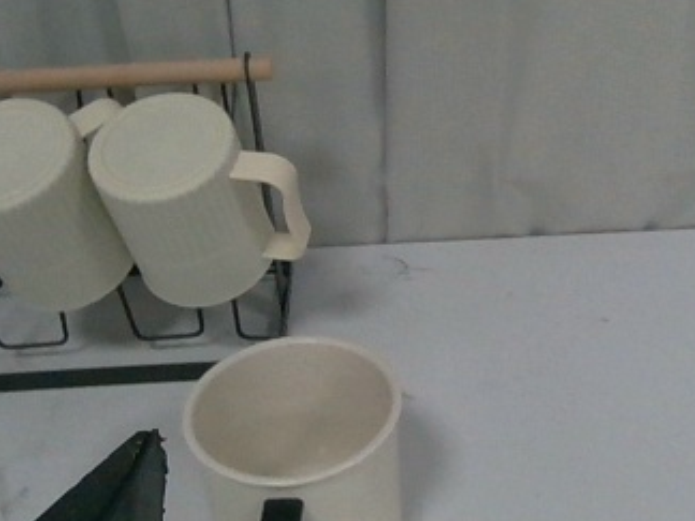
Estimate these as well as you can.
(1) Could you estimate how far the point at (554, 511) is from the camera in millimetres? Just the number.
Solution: 424
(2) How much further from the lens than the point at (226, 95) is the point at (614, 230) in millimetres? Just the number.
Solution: 128
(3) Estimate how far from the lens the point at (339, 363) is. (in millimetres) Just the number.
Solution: 412
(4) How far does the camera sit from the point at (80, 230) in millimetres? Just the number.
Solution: 461
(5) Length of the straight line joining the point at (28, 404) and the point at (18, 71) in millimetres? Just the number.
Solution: 197
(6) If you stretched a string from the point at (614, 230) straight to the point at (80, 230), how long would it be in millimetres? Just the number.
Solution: 393
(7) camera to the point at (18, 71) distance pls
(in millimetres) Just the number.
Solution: 509
